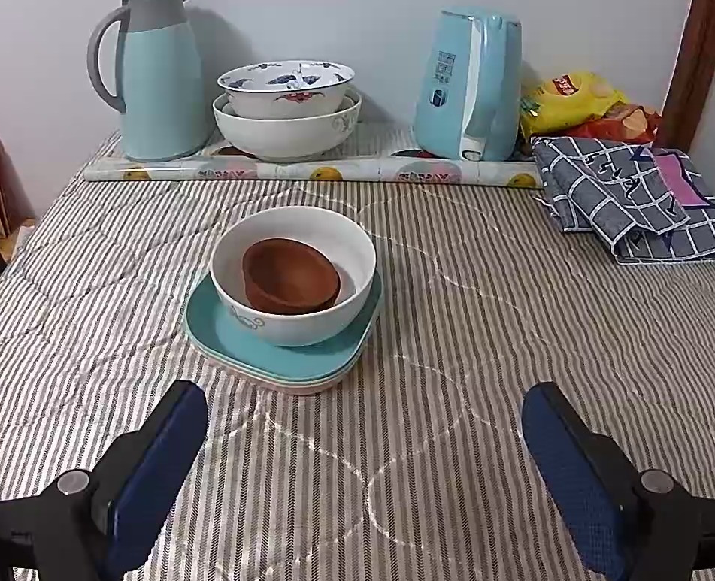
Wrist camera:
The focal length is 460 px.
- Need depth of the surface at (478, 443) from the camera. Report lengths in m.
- 0.309 m
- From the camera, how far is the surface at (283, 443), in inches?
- 12.0 in
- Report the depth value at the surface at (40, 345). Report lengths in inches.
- 13.7 in
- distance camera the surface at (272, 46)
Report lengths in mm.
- 610 mm
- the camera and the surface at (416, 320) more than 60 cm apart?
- no
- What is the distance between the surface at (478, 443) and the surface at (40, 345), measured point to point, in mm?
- 379 mm
